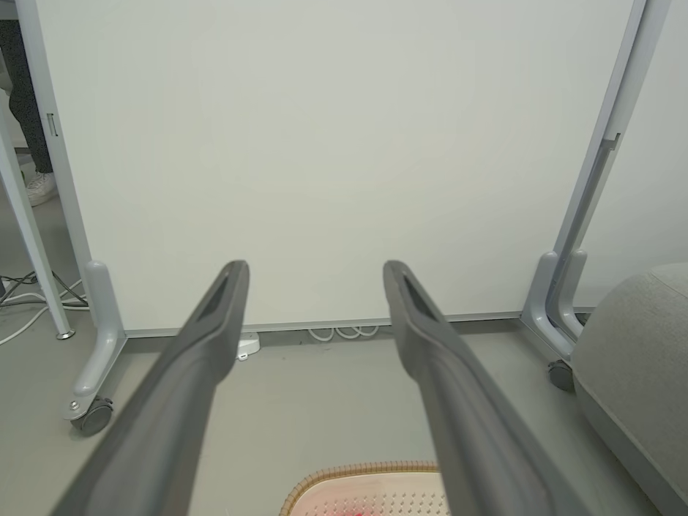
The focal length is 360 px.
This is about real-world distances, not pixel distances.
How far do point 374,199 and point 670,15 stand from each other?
2.045 ft

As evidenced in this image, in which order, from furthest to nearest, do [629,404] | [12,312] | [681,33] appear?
[12,312] > [681,33] > [629,404]

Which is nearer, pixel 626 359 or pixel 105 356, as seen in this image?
pixel 626 359

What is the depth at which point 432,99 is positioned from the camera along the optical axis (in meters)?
0.620

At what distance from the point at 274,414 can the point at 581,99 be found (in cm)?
82.0

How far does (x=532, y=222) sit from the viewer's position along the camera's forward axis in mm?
779

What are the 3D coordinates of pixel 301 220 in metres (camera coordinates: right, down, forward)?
(-0.082, -0.072, 0.684)

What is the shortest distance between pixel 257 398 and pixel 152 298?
0.953ft

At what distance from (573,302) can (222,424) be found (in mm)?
859

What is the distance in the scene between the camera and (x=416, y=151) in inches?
25.97

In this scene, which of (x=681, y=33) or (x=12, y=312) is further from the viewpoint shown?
(x=12, y=312)

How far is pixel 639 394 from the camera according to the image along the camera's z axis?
53.3cm

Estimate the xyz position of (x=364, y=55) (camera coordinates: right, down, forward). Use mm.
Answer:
(32, -327, 568)

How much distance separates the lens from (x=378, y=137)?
63.5 centimetres

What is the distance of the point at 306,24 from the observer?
53.3cm

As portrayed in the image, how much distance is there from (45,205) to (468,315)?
1812mm

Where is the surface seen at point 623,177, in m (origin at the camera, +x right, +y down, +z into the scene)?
(0.593, -0.171, 0.772)

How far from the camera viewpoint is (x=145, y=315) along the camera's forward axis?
724 mm

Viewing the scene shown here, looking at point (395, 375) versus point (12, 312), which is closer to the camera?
point (395, 375)

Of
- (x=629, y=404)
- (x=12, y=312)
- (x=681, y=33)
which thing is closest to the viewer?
(x=629, y=404)

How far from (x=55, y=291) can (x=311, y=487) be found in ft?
2.435

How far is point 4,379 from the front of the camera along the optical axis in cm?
68.7

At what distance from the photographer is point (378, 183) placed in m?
0.676
